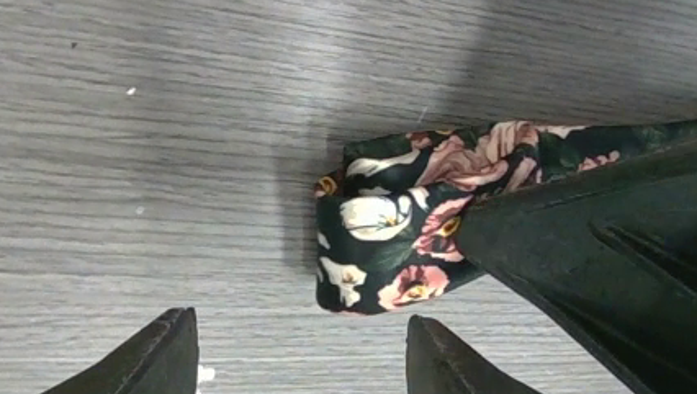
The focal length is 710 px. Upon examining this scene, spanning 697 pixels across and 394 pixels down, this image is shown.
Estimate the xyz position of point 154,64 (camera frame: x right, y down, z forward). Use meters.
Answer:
(-0.045, -0.030, 0.163)

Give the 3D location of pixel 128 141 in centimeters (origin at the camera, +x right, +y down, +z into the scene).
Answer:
(-5.3, -1.3, 16.7)

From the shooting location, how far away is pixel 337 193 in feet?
0.57

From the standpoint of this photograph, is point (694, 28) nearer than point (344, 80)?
No

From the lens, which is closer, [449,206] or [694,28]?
[449,206]

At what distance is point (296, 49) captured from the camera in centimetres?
17.3

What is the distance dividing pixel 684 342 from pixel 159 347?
10.1 cm

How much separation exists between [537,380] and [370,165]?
0.393ft

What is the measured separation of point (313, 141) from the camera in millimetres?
184

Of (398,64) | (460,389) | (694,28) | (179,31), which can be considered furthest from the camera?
(694,28)

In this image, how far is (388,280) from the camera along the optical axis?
175mm

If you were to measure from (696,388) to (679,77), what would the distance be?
10.8 cm

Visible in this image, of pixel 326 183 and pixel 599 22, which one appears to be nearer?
pixel 326 183

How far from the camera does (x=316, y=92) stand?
179mm

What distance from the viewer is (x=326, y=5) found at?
17.2 centimetres

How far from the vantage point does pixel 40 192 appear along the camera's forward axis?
16.5 centimetres

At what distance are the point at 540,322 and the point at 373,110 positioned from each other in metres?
0.10

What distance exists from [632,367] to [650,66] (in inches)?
3.95

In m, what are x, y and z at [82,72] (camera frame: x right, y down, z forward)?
(-0.060, -0.028, 0.158)

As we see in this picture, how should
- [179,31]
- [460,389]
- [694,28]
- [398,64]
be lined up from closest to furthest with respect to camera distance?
[460,389] < [179,31] < [398,64] < [694,28]

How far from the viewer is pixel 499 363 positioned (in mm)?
236

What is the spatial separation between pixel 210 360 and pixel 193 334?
0.06 meters

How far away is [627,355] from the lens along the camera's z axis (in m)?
0.15
